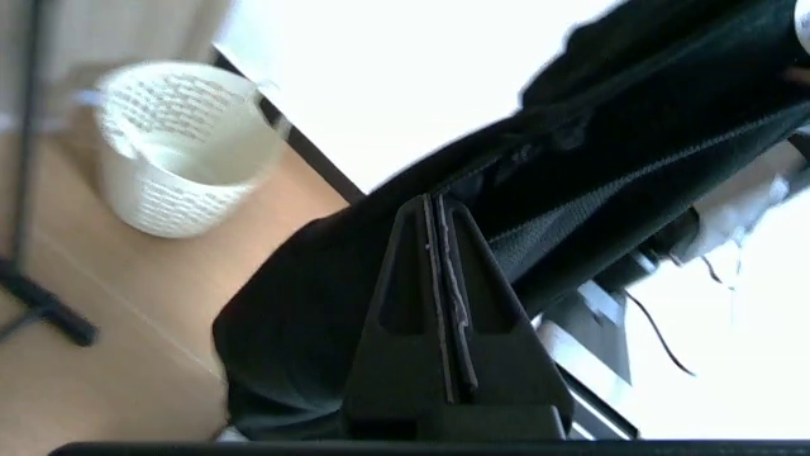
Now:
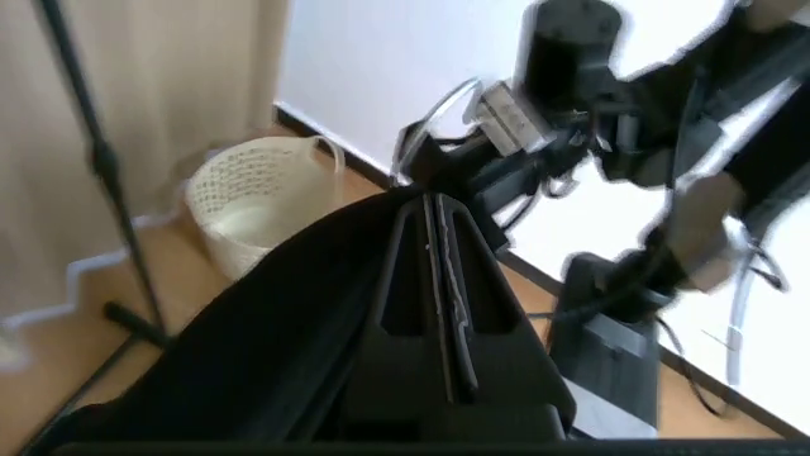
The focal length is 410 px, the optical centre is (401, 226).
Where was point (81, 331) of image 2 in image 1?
out of view
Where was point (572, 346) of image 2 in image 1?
[561, 304]
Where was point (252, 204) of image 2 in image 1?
[170, 144]
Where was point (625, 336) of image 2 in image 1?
[606, 302]
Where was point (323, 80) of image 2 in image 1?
[278, 33]
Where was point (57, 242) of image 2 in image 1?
out of view
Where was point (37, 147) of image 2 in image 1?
out of view
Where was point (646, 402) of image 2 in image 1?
[623, 363]
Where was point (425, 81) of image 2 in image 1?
[390, 62]
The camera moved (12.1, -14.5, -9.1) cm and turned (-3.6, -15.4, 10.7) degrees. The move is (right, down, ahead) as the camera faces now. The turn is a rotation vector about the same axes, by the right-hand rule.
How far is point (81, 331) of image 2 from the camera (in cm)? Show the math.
Same point in image 1: out of view, so can't triangulate
Estimated depth ≈ 107.9 cm
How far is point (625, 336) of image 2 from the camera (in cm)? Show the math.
Same point in image 1: (606, 302)
Lens distortion: small
With the camera's turn undone = (606, 302) rotated by (3.6, 15.4, -10.7) degrees = (778, 230)
Disparity in x = 778 - 625 = 153 px
Pixels from centre = 778 - 401 = 377 px
Depth = (focal length · move right - pixels from centre · move ahead) / disparity = (410 · 12.1 - 377 · (-9.1)) / 153 = (4961 - (-3430.7)) / 153 = 8391.7 / 153 = 54.8 cm
